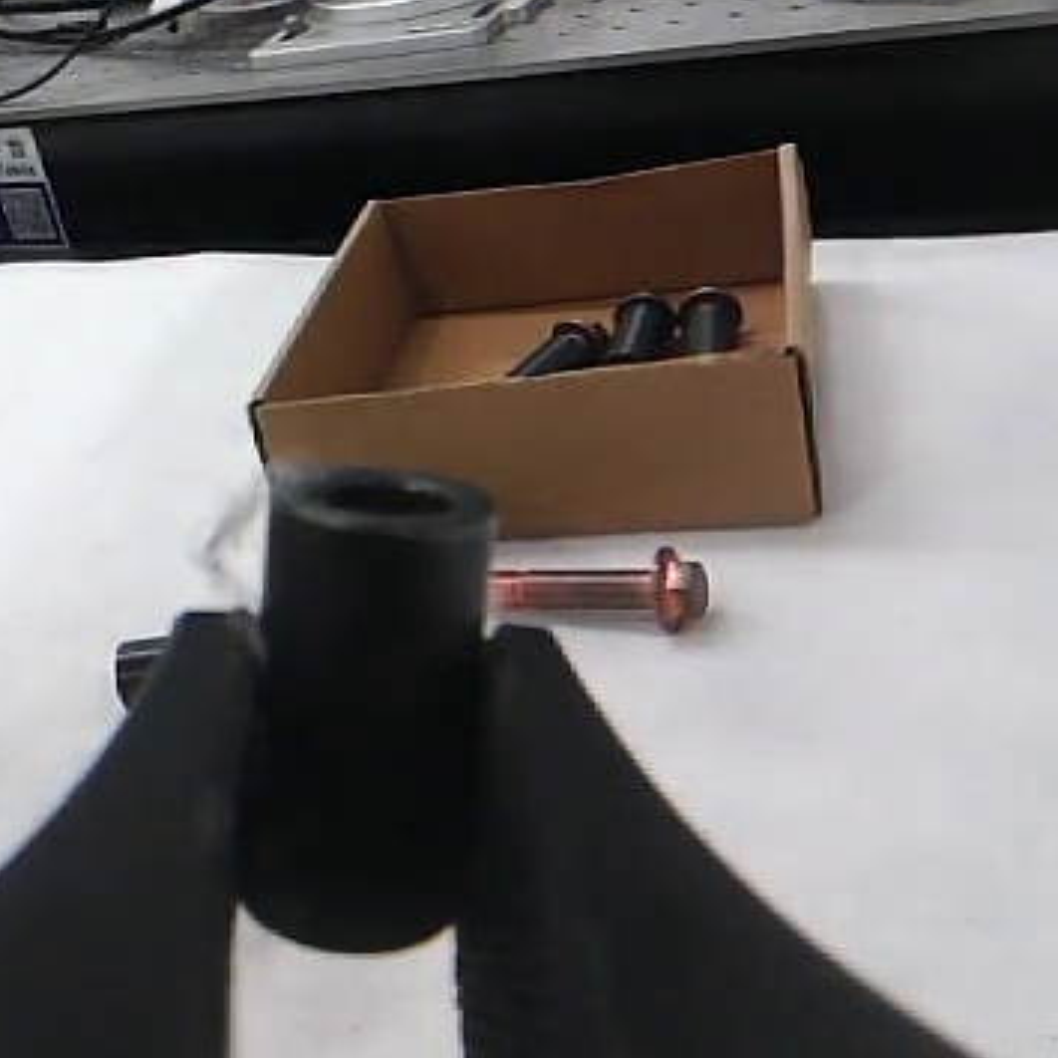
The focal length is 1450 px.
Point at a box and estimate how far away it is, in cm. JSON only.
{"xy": [560, 464], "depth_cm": 37.7}
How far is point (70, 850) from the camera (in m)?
0.082
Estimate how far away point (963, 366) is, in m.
0.420
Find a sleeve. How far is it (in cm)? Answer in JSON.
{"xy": [372, 548], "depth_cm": 10.7}
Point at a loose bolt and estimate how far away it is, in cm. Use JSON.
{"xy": [596, 584], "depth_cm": 35.3}
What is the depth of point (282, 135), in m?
0.661
